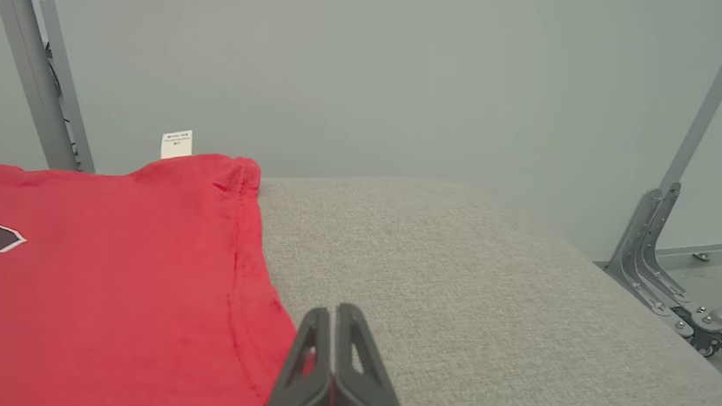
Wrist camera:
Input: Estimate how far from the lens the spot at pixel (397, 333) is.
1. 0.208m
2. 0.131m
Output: 1. 0.208m
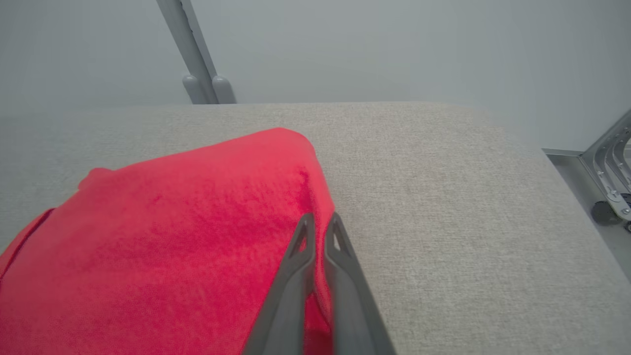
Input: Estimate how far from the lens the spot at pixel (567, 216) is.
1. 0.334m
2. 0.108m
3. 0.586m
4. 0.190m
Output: 4. 0.190m
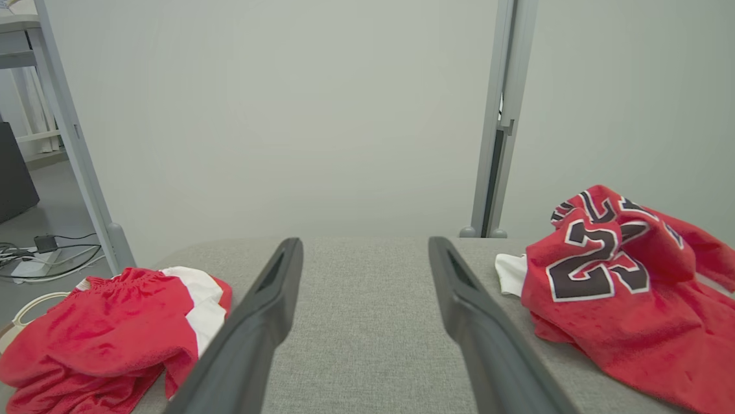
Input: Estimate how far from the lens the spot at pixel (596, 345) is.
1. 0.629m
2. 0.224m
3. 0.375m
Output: 2. 0.224m
